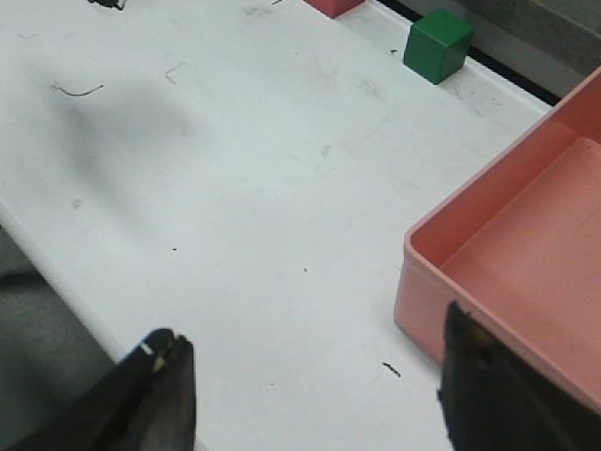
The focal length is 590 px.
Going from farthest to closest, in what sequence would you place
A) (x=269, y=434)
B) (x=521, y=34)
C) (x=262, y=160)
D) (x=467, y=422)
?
1. (x=521, y=34)
2. (x=262, y=160)
3. (x=269, y=434)
4. (x=467, y=422)

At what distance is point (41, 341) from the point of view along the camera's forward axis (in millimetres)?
1228

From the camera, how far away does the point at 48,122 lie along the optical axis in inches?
21.68

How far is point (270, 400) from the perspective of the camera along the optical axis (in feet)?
1.361

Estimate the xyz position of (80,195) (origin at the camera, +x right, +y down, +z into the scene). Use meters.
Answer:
(-0.188, -0.026, 0.505)

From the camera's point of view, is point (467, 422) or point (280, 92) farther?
point (280, 92)

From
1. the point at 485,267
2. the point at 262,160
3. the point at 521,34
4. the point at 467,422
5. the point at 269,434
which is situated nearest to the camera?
the point at 467,422

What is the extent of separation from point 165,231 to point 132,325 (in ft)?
0.283

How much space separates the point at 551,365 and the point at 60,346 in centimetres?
110.6

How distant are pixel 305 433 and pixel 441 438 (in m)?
0.093

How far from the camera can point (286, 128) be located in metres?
0.569

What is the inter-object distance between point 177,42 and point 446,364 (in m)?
0.589

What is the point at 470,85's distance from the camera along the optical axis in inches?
24.40

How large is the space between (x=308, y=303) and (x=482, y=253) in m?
0.153

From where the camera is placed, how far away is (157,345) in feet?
0.340

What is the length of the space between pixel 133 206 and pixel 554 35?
423 millimetres

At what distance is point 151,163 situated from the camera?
1.744ft

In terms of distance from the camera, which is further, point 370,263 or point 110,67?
point 110,67

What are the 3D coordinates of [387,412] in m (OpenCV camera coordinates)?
(0.061, 0.129, 0.415)

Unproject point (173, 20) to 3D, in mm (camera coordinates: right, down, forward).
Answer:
(-141, -228, 653)

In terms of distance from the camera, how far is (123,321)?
17.39 inches

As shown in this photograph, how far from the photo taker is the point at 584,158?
0.561 metres

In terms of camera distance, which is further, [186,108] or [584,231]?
[186,108]
